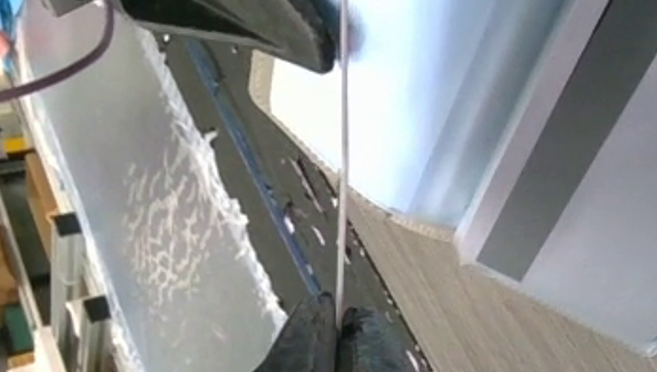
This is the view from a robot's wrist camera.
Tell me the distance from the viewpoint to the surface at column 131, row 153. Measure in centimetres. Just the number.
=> 70.6
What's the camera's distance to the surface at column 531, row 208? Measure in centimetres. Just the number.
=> 19.2
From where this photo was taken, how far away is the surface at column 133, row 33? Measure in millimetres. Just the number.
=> 632
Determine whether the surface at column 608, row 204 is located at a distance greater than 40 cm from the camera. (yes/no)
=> No.
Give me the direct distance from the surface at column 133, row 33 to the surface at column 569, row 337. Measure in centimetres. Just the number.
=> 45.2
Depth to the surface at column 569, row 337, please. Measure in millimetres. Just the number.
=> 282
